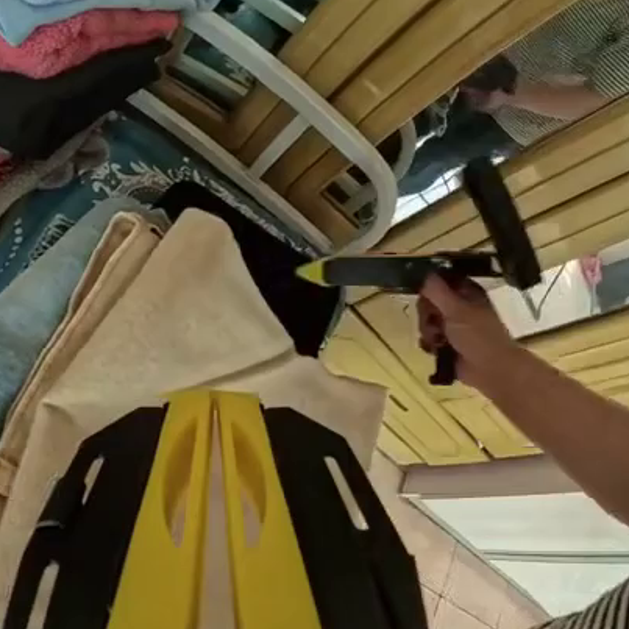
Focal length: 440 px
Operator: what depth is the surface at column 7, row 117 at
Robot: It's 57.0 centimeters away.
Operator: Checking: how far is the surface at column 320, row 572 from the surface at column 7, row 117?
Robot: approx 79.3 centimeters
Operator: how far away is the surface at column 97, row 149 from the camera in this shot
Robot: Around 87.6 centimeters.
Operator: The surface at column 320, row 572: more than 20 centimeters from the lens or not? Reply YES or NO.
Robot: NO
